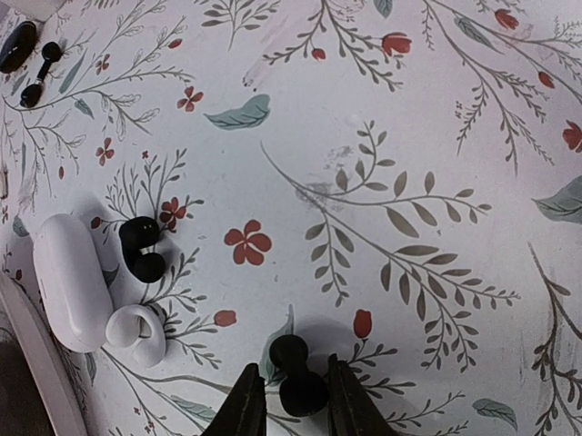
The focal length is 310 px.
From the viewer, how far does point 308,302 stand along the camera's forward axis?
10.0 centimetres

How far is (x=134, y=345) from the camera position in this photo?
0.387 ft

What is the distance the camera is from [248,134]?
0.371 ft

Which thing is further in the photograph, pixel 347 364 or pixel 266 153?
pixel 266 153

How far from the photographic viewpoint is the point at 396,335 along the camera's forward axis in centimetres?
9.1

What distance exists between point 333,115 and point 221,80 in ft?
0.168

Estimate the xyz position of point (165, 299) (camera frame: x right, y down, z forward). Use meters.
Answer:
(-0.052, 0.034, 0.116)

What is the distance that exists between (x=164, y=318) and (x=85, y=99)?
0.135 metres

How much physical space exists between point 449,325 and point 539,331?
3.5 cm

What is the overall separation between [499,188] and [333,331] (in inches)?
2.89

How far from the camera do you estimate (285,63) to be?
0.369ft

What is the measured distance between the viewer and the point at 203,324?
0.110 meters

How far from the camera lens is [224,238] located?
0.111m

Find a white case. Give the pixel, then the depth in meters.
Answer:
(71, 282), 0.106 meters

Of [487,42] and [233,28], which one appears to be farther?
[233,28]

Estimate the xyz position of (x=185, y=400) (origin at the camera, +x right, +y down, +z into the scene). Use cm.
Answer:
(-4.4, 7.7, 10.9)

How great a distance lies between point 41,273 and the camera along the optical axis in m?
0.109

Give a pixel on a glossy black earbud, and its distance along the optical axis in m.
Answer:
[299,374], 0.089 m
